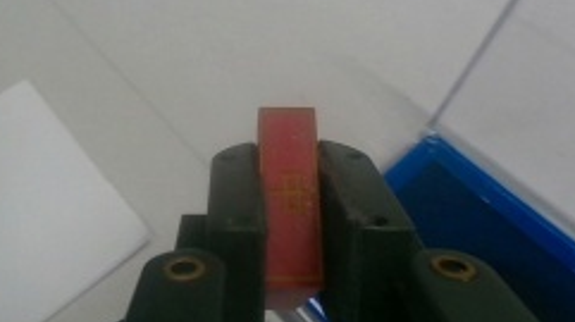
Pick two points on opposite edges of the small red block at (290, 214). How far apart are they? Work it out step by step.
Physical size ~ 3.9 cm
Edges: (286, 107), (295, 307)
Apparent size = sqrt((295 - 286)**2 + (307 - 107)**2) = 200 px
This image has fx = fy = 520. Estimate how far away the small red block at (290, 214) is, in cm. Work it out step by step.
Distance from the camera = focal length * physical size / apparent size = 520 * 3.9 / 200 = 10.1 cm
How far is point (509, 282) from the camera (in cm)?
17.0
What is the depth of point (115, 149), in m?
0.222
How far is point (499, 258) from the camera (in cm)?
17.3
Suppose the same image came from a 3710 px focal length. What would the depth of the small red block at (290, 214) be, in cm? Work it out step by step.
Distance from the camera = focal length * physical size / apparent size = 3710 * 3.9 / 200 = 72.3 cm
